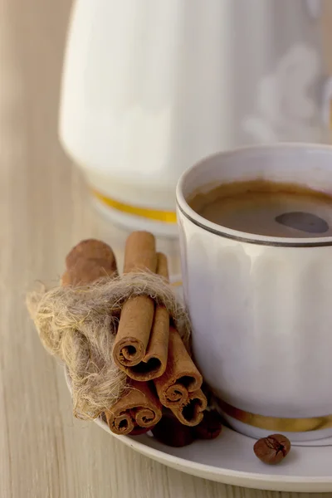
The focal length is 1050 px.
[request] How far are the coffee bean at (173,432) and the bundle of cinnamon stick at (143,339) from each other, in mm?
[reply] Best guess: 36 mm.
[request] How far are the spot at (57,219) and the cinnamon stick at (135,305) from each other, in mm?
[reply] Best guess: 166 mm.
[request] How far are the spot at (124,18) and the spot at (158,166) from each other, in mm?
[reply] Best guess: 61 mm.
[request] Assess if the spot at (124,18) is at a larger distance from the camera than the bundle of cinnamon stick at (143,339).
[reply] yes
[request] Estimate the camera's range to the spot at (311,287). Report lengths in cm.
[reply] Its depth is about 31.3 cm.
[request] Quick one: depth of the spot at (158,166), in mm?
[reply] Roughly 431 mm.
